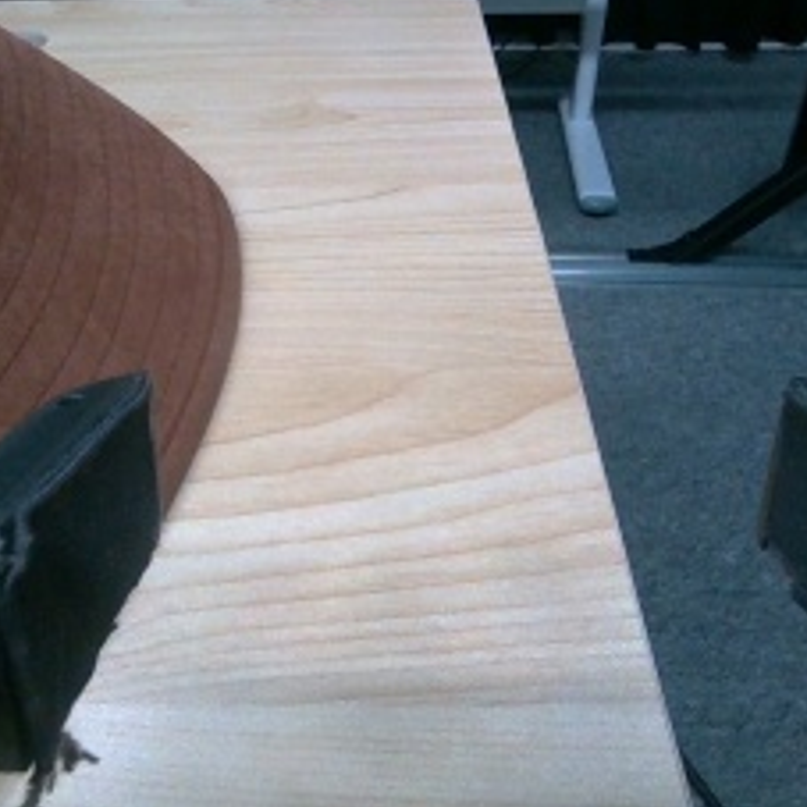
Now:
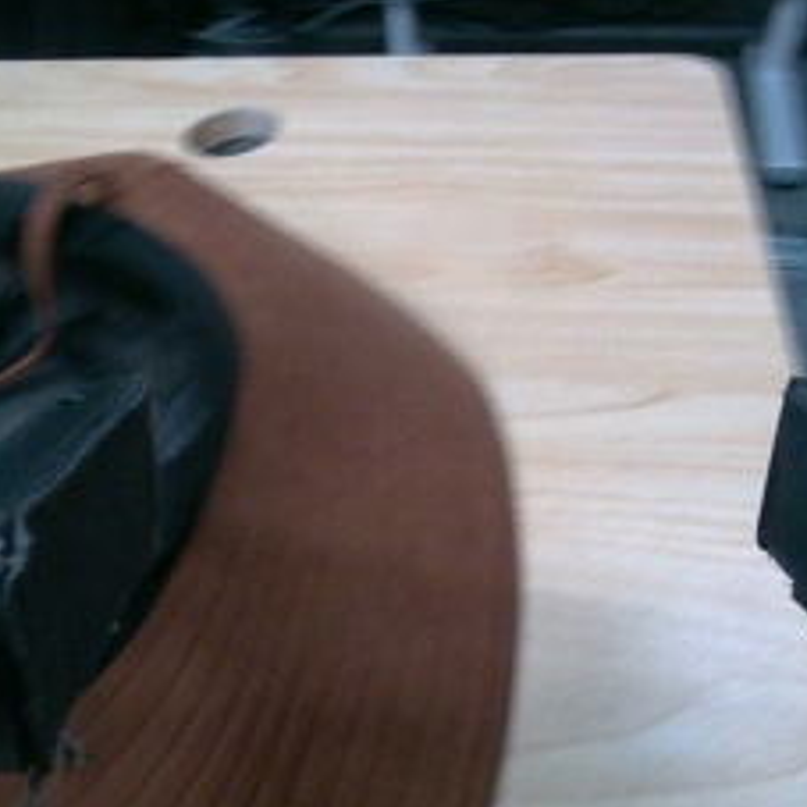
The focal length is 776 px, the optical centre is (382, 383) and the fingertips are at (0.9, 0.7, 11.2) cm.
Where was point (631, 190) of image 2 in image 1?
[386, 66]
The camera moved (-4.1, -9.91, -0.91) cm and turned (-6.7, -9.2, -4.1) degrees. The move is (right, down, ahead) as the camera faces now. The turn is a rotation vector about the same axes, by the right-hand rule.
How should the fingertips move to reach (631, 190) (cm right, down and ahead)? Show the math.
In image 1: (386, 66)
Lens distortion: small
With the camera's turn undone = (386, 66) rotated by (6.7, 9.2, 4.1) degrees = (544, -46)
Disparity in y = -46 - 190 = -236 px
Pixels from centre = -46 - 383 = -429 px
Depth = (focal length * move down - pixels from centre * move ahead) / disparity = (776 * (-9.91) - (-429) * (-0.91)) / (-236) = (-7690.16 - 390.39) / (-236) = -8080.55 / (-236) = 34.2 cm
Right of the camera = (x - centre x) * depth / focal length = (631 - 382) * 34.2 / 776 = 11.0 cm
Down from the camera = (y - centre y) * depth / focal length = (190 - 383) * 34.2 / 776 = -8.5 cm
From the fingertips = (right, down, depth) - fingertips = (11.0, -8.5, 34.2) - (0.9, 0.7, 11.2) = (10.1, -9.2, 23.0) cm
Would the fingertips close on that exact spot? no
